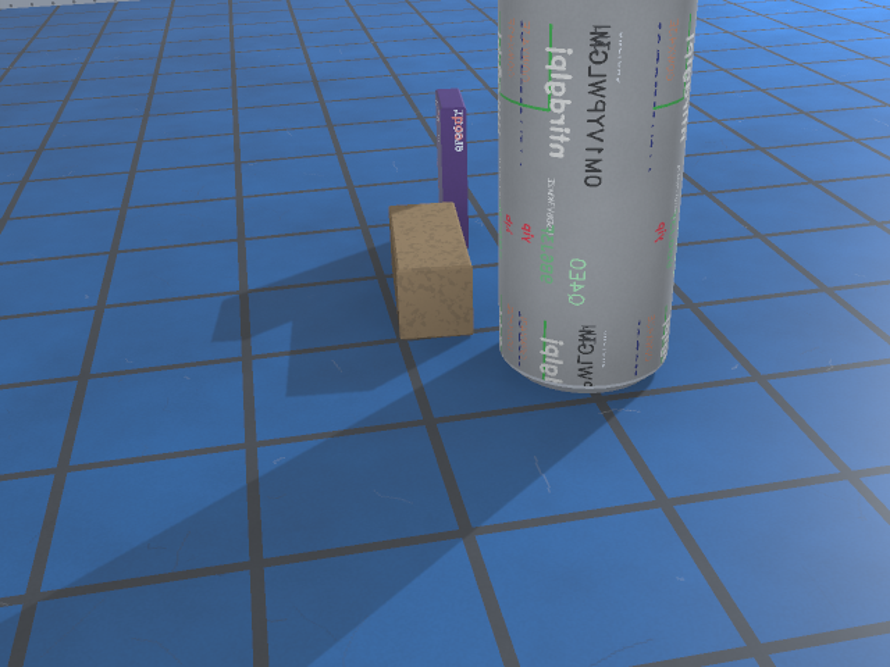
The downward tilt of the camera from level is 28 degrees.
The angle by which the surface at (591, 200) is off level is 90 degrees.
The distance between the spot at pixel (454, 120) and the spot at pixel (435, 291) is 82 millimetres.
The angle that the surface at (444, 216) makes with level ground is 0 degrees.
